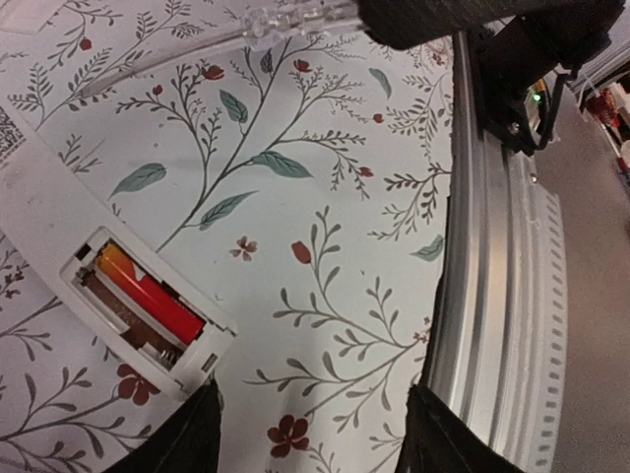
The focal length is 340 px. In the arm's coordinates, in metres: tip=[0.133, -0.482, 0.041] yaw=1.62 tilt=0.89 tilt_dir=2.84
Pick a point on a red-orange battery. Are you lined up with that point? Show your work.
Red-orange battery: at (114, 261)
Spot straight below the gripper: (279, 391)
Gap right in the image ~ -0.065 m
Gap up in the image ~ 0.041 m
Image right, in the arm's axes = (cos(yaw), sin(yaw)) = (cos(1.62), sin(1.62)) = (-0.049, 0.999)
Image up, in the arm's axes = (-sin(yaw), cos(yaw)) = (-0.999, -0.049)
Move = gap right * image right + gap up * image up = -0.065 * (-0.049, 0.999) + 0.041 * (-0.999, -0.049) = (-0.038, -0.067) m
Goal = tip + move = (0.133, -0.482) + (-0.038, -0.067) = (0.095, -0.549) m
Distance to move = sqrt((-0.038)**2 + (-0.067)**2) = 0.077 m
Lined up (within 0.02 m)? 0.077 >= 0.02, so no
